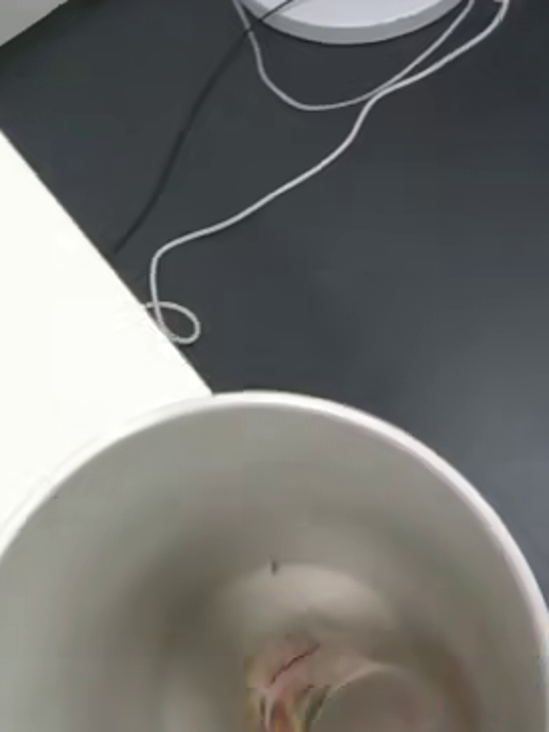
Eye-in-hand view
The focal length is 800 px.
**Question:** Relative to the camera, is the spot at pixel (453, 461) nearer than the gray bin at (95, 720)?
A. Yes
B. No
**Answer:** B.

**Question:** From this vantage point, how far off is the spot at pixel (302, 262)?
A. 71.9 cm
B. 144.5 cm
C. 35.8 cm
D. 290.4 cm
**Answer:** B.

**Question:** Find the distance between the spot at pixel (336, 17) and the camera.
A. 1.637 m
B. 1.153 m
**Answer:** A.

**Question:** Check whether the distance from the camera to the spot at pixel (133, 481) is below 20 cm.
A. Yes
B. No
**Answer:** B.

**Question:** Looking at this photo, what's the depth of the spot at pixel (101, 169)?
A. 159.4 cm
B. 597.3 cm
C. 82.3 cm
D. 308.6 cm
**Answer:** A.

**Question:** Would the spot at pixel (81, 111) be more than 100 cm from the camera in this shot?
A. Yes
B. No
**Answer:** A.

